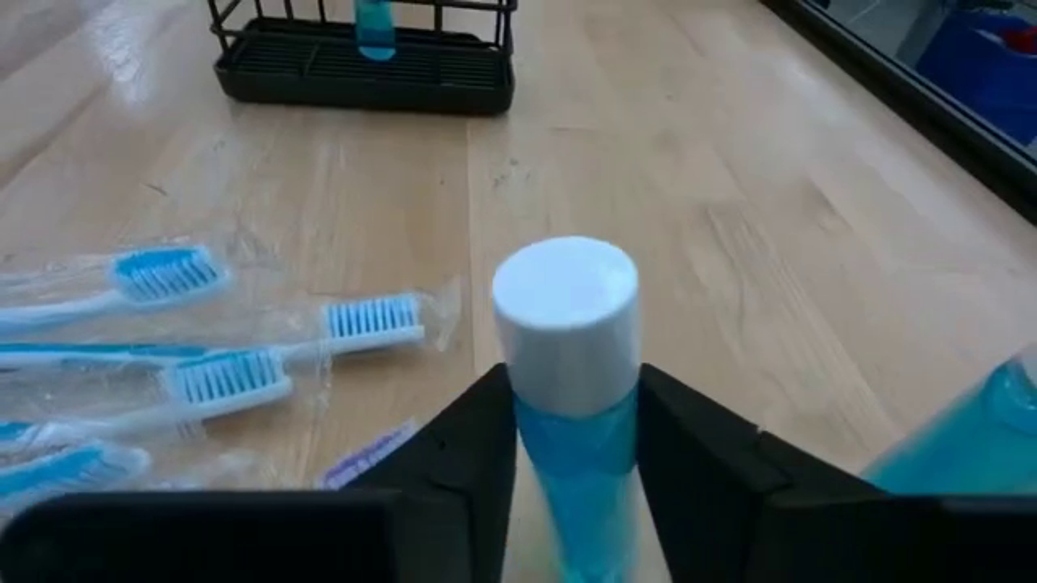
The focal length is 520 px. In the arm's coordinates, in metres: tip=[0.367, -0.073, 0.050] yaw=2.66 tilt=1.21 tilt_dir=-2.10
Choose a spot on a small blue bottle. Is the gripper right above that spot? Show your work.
Small blue bottle: at (969, 454)
Where the gripper would land: (571, 382)
Gap right in the picture ≈ 0.084 m
Gap up in the picture ≈ -0.010 m
Picture right, in the arm's axes = (cos(yaw), sin(yaw)) = (cos(2.66), sin(2.66)) = (-0.886, 0.463)
Picture up, in the arm's axes = (-sin(yaw), cos(yaw)) = (-0.463, -0.886)
Move = gap right × picture right + gap up × picture up = 0.084 × (-0.886, 0.463) + (-0.010) × (-0.463, -0.886) = (-0.070, 0.048) m
Goal = tip + move = (0.367, -0.073) + (-0.070, 0.048) = (0.297, -0.025) m
Length of the move = √((-0.070)² + 0.048²) = 0.085 m
Lined up (within 0.02 m)? 0.085 ≥ 0.02, so no
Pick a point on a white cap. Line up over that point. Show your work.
White cap: at (567, 314)
Where the gripper would land: (571, 382)
Gap right in the picture ≈ -0.007 m
Gap up in the picture ≈ -0.014 m, ignoring height (the point only appears above the landing spot because of the viewpoint)
Picture right, in the arm's axes = (cos(yaw), sin(yaw)) = (cos(2.66), sin(2.66)) = (-0.886, 0.463)
Picture up, in the arm's axes = (-sin(yaw), cos(yaw)) = (-0.463, -0.886)
Move = gap right × picture right + gap up × picture up = -0.007 × (-0.886, 0.463) + (-0.014) × (-0.463, -0.886) = (0.013, 0.009) m
Goal = tip + move = (0.367, -0.073) + (0.013, 0.009) = (0.380, -0.064) m
Length of the move = √(0.013² + 0.009²) = 0.016 m
Already lined up (within 0.02 m)? 0.016 < 0.02, so yes
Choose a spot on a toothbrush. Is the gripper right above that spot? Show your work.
Toothbrush: at (167, 276)
Where the gripper would land: (571, 382)
Gap right in the picture ≈ -0.107 m
Gap up in the picture ≈ 0.040 m
Picture right, in the arm's axes = (cos(yaw), sin(yaw)) = (cos(2.66), sin(2.66)) = (-0.886, 0.463)
Picture up, in the arm's axes = (-sin(yaw), cos(yaw)) = (-0.463, -0.886)
Move = gap right × picture right + gap up × picture up = -0.107 × (-0.886, 0.463) + 0.040 × (-0.463, -0.886) = (0.076, -0.085) m
Goal = tip + move = (0.367, -0.073) + (0.076, -0.085) = (0.443, -0.158) m
Length of the move = √(0.076² + (-0.085)²) = 0.114 m
Lined up (within 0.02 m)? 0.114 ≥ 0.02, so no
